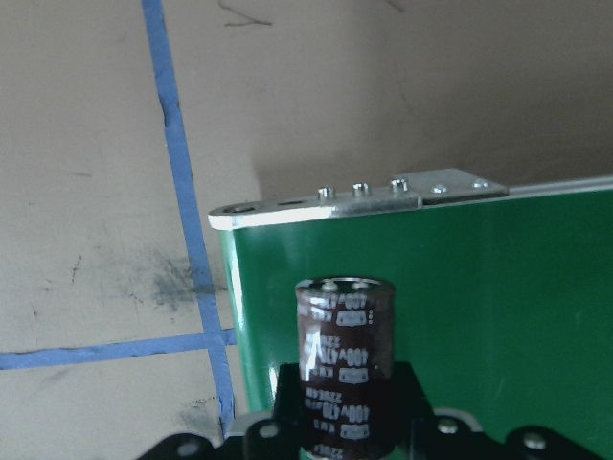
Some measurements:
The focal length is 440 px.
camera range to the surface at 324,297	12.4 centimeters
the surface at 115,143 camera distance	23.3 centimeters
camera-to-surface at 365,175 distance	23.5 centimeters
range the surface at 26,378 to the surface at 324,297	23.6 centimeters
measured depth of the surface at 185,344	25.9 centimeters
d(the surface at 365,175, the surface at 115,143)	13.3 centimeters
